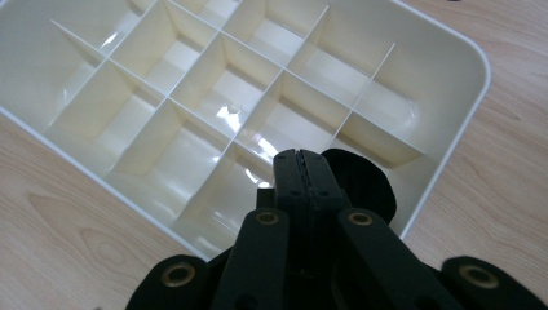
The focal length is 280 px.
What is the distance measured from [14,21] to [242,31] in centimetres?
15.9

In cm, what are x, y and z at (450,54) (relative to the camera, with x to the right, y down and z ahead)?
(11.7, -6.6, 18.5)

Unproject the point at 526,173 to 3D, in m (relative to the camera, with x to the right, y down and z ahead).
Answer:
(0.209, 0.016, 0.230)

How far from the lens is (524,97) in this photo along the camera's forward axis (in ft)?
0.799

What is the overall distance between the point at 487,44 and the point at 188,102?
27.3cm

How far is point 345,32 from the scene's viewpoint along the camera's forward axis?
0.734ft

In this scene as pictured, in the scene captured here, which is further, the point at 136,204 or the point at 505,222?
the point at 505,222

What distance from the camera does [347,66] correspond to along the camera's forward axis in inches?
9.84

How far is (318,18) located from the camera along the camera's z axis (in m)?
0.207

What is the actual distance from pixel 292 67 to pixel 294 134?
0.180 ft

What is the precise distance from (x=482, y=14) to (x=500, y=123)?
0.349ft

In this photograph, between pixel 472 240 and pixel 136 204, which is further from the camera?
pixel 472 240

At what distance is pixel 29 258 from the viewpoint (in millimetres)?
225

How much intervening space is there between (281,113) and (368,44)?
0.289ft

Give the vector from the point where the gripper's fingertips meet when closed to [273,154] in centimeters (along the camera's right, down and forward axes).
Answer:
(-0.9, -0.7, 12.5)

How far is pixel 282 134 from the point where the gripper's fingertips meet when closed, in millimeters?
129

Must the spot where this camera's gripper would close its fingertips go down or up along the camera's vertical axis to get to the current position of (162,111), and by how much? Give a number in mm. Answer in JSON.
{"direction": "up", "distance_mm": 37}

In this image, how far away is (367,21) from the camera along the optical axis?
20.2cm

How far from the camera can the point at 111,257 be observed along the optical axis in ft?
0.733

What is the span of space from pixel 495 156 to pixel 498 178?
0.018 meters

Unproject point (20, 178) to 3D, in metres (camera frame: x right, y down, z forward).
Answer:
(-0.216, 0.021, 0.238)

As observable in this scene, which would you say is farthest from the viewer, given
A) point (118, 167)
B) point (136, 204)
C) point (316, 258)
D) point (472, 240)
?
point (472, 240)

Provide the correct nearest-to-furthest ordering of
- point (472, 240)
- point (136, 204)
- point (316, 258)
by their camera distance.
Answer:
point (316, 258) → point (136, 204) → point (472, 240)

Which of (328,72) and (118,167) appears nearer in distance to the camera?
(118,167)

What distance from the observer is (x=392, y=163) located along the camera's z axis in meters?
0.226

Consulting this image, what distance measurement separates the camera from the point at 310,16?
9.06 inches

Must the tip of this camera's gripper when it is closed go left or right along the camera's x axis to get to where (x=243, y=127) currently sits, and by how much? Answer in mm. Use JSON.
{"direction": "left", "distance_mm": 30}
